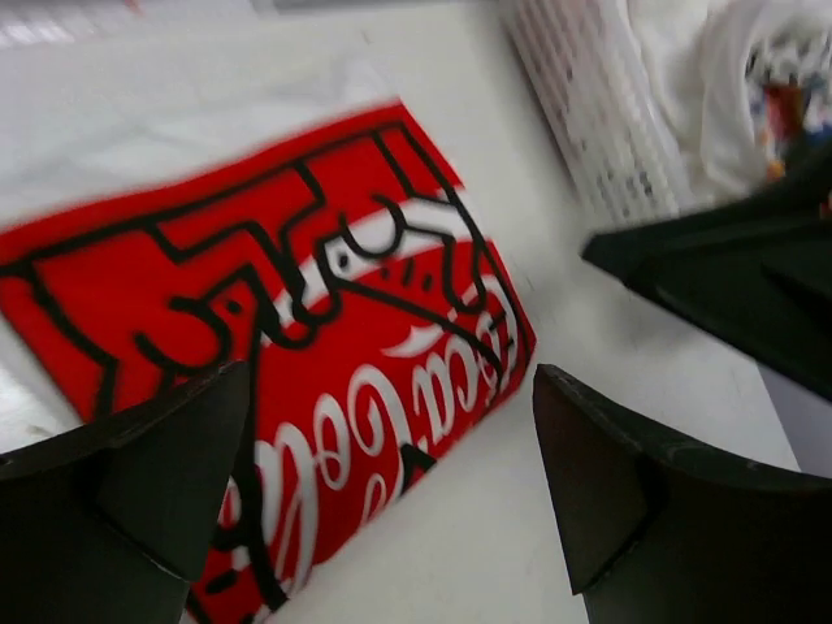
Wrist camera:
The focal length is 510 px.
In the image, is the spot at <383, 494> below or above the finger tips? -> below
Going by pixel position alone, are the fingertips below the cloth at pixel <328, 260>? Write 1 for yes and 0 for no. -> 1
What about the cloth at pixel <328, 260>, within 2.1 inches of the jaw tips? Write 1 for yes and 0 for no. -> 0
